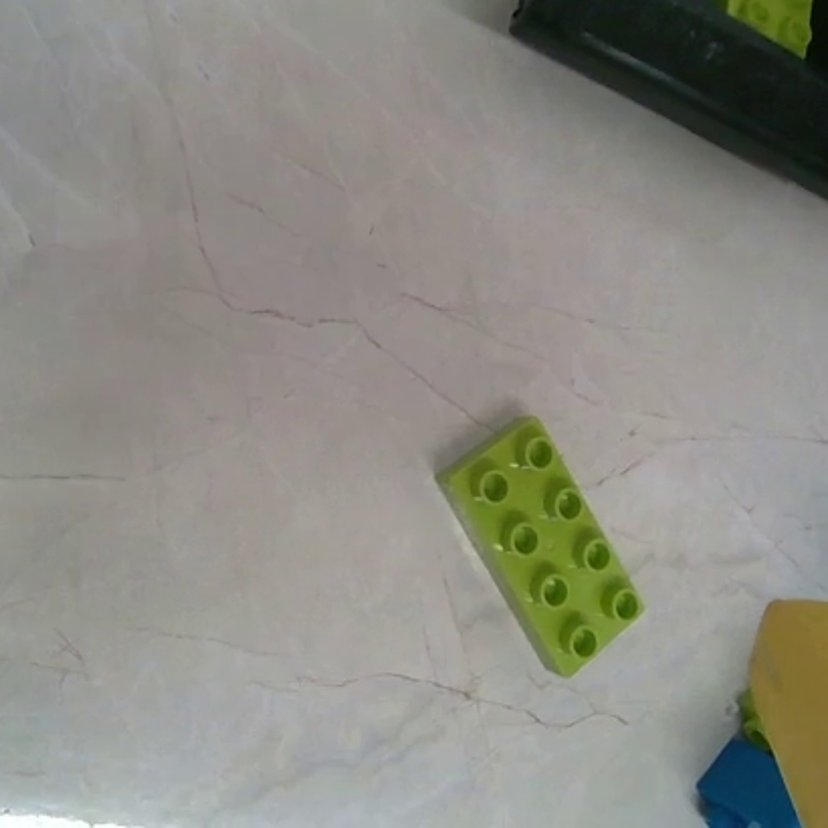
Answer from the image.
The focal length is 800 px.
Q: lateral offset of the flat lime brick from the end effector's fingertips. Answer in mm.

Right: 51 mm.

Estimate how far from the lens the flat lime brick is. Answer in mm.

210 mm.

